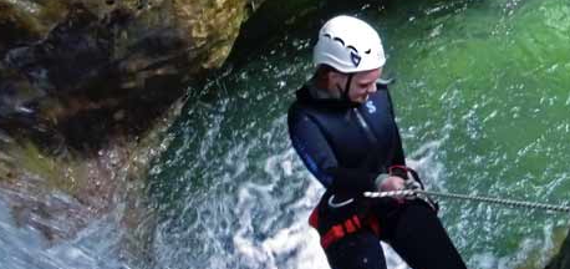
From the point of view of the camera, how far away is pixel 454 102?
6.77 meters

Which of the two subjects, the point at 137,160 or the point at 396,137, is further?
the point at 137,160

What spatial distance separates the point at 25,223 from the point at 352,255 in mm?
2539

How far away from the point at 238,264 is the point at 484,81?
2.38m

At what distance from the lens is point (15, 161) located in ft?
20.1

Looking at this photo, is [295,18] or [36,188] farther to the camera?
[295,18]

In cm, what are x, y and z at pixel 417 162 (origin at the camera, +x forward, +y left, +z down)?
(642, -95, 20)

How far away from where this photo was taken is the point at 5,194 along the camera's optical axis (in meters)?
6.00

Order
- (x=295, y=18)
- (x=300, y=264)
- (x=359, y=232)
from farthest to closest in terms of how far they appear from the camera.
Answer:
(x=295, y=18), (x=300, y=264), (x=359, y=232)

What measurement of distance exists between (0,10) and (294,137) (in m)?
2.15

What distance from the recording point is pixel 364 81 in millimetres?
4210

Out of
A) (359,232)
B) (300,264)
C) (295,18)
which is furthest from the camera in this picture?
(295,18)

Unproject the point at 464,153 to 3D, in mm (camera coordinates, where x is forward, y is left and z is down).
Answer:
(6428, -1302, 142)

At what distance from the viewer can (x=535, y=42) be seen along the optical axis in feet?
23.6

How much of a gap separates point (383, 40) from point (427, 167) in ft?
4.60

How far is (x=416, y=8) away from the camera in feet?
24.8

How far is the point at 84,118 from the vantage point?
630 centimetres

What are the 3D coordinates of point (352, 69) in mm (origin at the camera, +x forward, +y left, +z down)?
(4130, -312, -301)

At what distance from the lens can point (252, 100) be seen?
23.0 feet

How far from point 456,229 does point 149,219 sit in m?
2.11

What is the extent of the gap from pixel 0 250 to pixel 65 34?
4.48 ft

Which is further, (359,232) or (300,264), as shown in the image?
(300,264)

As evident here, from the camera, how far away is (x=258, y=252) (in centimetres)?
618
